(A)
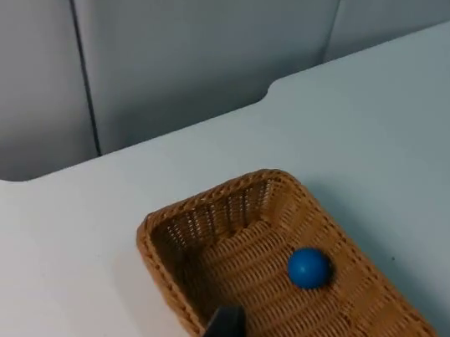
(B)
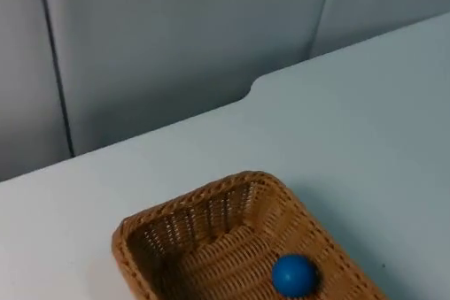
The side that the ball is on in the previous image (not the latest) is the right.
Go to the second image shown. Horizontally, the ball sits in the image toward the right.
